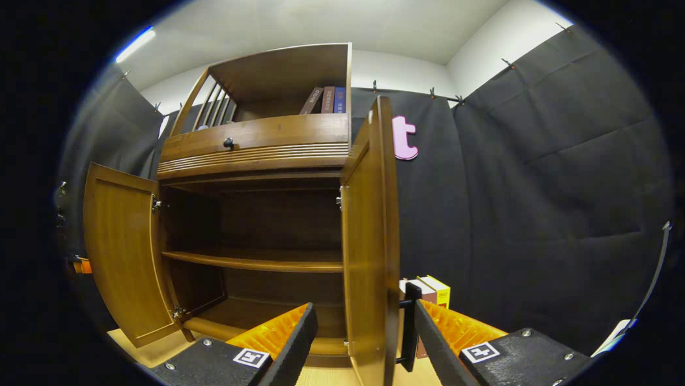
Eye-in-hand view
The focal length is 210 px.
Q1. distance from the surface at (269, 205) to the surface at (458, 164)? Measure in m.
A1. 0.993

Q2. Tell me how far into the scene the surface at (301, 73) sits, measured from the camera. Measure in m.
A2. 0.738

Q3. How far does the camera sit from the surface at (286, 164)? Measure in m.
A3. 0.426

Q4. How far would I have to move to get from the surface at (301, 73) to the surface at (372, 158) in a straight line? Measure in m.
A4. 0.810

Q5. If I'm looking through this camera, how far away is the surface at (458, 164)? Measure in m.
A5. 1.013

